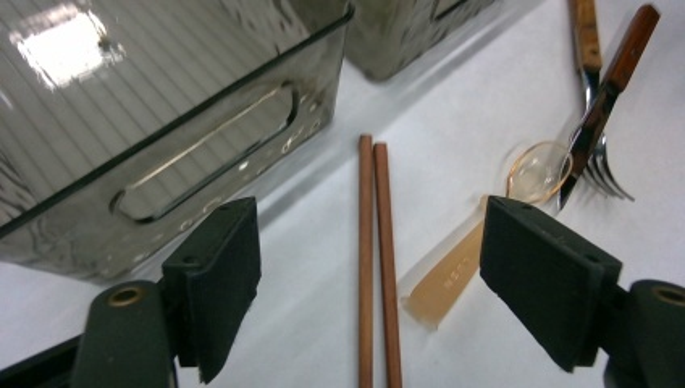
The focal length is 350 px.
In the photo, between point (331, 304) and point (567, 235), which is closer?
point (567, 235)

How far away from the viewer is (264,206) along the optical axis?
186 millimetres

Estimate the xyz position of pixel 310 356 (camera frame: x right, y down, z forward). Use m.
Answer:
(-0.014, 0.074, 0.160)

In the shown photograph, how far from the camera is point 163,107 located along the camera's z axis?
0.20m

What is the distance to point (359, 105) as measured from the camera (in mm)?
217

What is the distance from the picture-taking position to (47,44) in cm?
21.0

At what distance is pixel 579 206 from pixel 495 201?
149 mm

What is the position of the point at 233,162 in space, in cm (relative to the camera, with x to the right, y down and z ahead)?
(-4.9, -1.4, 15.9)

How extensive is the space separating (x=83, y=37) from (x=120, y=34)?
21 mm

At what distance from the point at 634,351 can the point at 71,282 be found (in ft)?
0.67

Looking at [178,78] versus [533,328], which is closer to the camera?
[533,328]

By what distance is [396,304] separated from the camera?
0.561 ft

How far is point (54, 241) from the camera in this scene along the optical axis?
0.11 m

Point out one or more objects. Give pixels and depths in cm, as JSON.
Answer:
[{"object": "spoon", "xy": [451, 274], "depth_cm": 17.2}, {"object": "chopsticks", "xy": [388, 267], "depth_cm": 17.6}]

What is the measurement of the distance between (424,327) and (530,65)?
19.7 cm

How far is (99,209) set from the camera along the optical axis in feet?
0.38

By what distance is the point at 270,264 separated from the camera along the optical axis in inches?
6.88

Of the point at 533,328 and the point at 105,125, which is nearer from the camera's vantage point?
the point at 533,328
